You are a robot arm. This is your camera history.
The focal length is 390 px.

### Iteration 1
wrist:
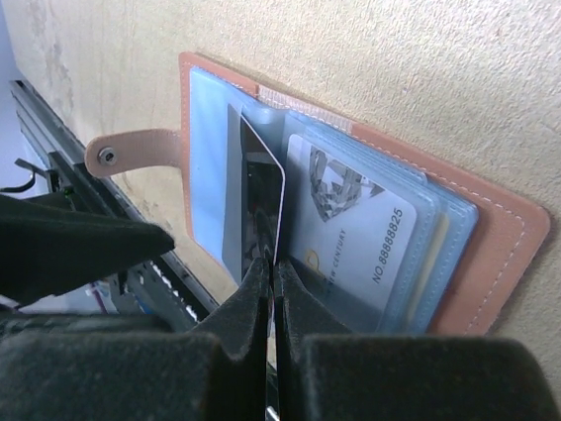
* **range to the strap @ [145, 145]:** 20 centimeters.

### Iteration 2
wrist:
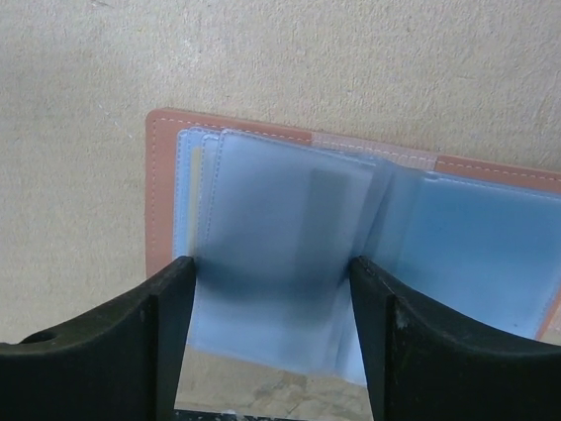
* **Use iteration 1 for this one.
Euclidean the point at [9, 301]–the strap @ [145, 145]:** 9 centimeters.

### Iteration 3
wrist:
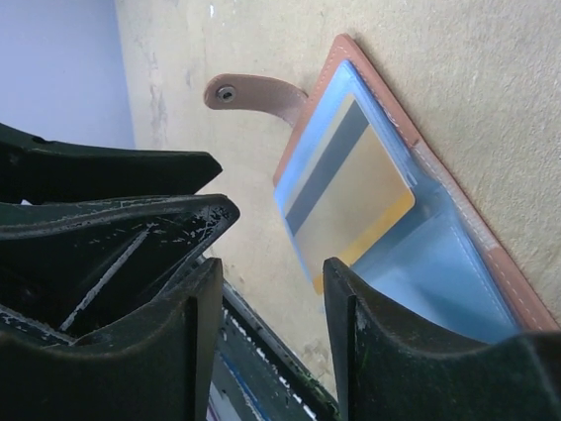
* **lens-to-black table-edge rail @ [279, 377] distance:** 29 centimeters.
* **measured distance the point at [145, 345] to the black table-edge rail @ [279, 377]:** 24 centimeters.
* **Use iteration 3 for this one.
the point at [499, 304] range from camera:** 12 centimeters.
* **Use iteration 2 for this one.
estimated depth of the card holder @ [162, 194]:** 15 centimeters.
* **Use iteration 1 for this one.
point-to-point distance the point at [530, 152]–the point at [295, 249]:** 8 centimeters.
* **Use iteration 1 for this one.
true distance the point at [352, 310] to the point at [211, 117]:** 10 centimeters.
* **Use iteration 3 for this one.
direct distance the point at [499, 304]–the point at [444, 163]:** 5 centimeters.
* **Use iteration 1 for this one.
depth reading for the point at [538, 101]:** 8 centimeters.
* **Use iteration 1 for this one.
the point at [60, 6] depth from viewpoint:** 31 centimeters.
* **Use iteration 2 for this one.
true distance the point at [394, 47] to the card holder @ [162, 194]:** 10 centimeters.
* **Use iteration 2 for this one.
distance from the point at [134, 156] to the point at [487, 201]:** 13 centimeters.
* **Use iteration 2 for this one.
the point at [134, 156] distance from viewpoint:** 15 centimeters.
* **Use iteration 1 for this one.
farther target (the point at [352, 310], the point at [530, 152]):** The point at [352, 310].
